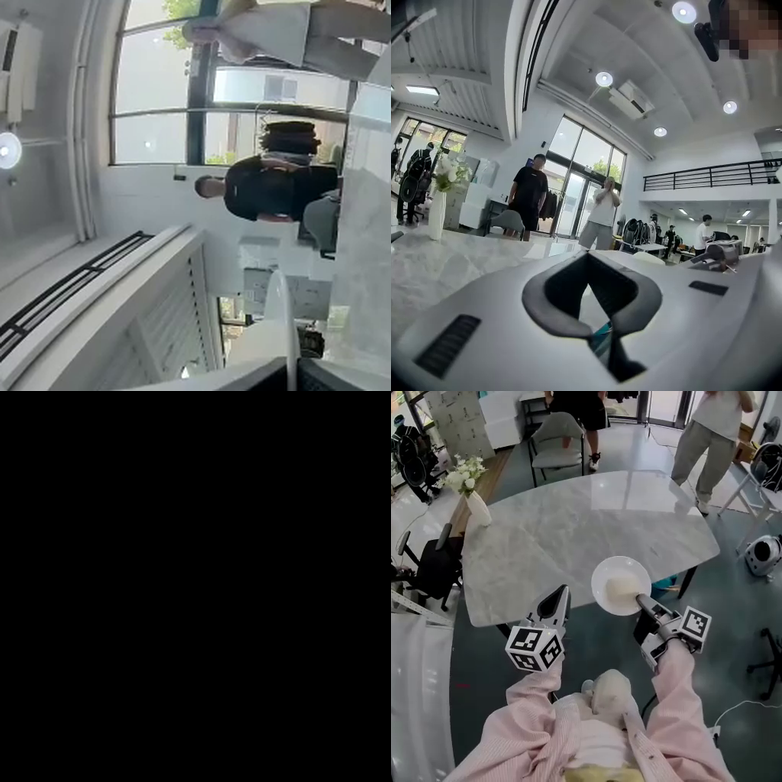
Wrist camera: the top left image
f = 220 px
The point at [163, 315] and the point at [119, 264] differ in depth, and the closer of them is the point at [119, 264].
Between the point at [321, 152] and the point at [233, 219], the lens is nearest to the point at [321, 152].
From the lens, the point at [236, 187] is about 206 cm away.
Taking depth into account, the point at [209, 123] and the point at [321, 152] are 190 cm apart.
Looking at the point at [209, 123] and the point at [162, 328], the camera sits closer to the point at [162, 328].
Straight-line distance, the point at [236, 187] to the point at [163, 315]: 237 cm.
The point at [233, 219] and the point at [162, 328] sit about 208 cm from each other.
